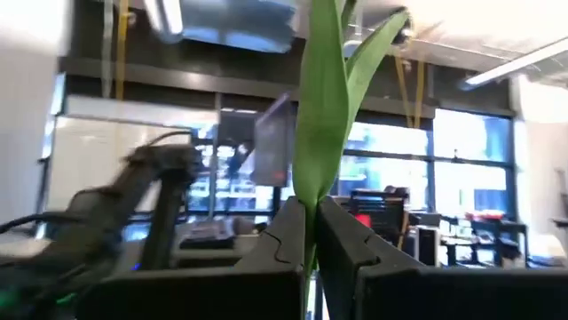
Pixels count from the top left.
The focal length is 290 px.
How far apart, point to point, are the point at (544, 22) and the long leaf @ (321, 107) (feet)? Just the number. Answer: 14.5
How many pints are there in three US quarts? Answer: There are six pints in three US quarts.
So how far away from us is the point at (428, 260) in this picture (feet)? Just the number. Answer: 6.6
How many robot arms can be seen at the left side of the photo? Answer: There is one robot arm at the left side.
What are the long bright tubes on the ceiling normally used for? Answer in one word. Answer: Lighting
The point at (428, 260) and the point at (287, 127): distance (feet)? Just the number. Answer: 5.6
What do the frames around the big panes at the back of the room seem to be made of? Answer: They seem to be made of dark metal.
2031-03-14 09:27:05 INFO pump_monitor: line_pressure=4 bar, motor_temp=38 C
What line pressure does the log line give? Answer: The log line gives a line pressure of 4 bar.
